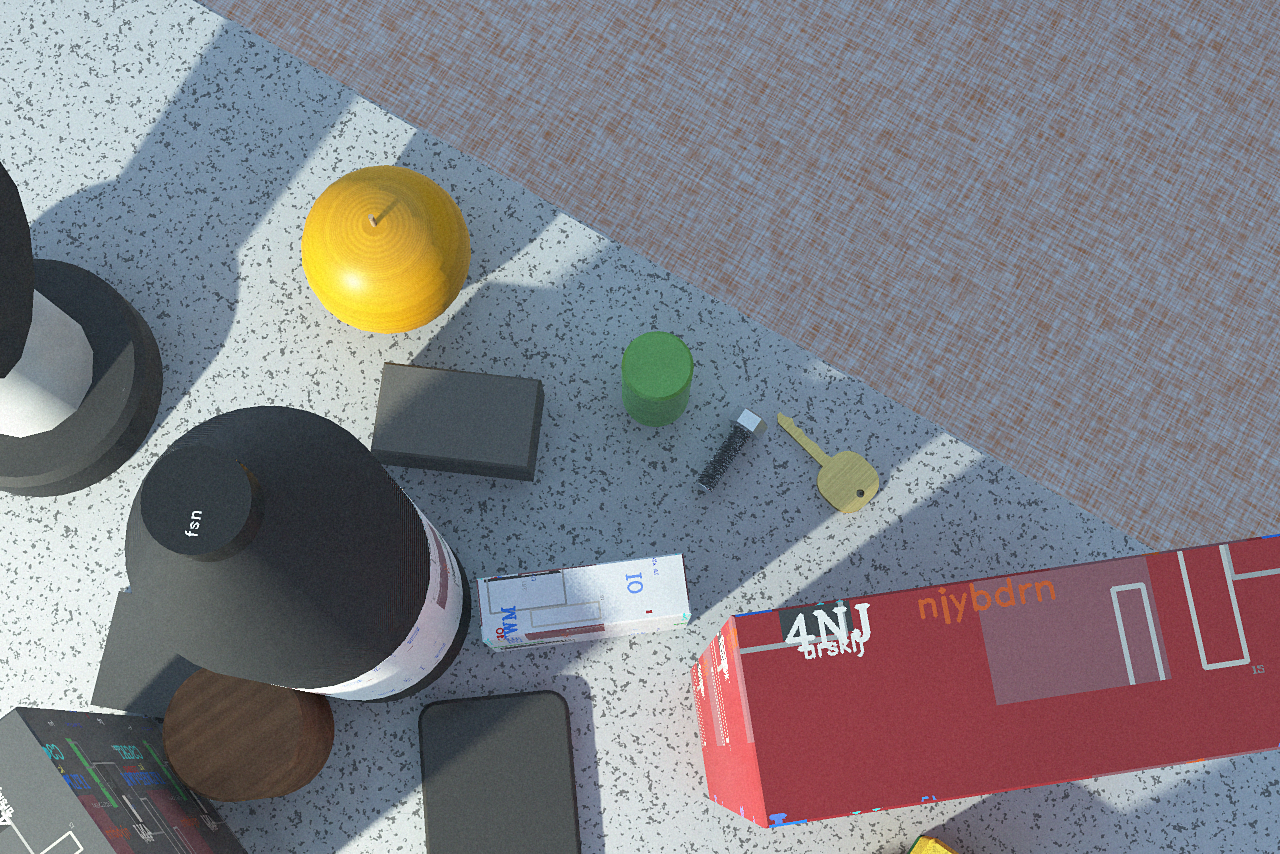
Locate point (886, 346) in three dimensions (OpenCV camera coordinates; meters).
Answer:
(0.249, -0.081, 1.562)

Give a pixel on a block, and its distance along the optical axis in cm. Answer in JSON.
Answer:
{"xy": [458, 421], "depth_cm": 70.6}

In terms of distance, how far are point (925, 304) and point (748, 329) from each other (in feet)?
2.815

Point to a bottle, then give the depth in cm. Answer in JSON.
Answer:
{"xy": [294, 560], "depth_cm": 45.2}

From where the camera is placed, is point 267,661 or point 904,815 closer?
point 267,661

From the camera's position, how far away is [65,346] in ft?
2.212

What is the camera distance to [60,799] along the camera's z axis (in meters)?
0.547

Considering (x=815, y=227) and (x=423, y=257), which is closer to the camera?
(x=423, y=257)

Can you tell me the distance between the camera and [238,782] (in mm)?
634

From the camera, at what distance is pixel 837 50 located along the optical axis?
1.629 metres

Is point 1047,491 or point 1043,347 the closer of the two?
point 1047,491

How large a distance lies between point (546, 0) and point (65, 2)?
907mm

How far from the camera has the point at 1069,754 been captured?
42.6 centimetres

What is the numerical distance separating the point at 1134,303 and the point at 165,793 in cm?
119.7

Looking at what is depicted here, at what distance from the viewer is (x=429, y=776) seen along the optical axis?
0.698m

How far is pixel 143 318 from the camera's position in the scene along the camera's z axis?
745mm

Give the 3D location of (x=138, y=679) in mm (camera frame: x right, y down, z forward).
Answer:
(-230, 116, 708)

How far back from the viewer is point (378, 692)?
2.109 feet
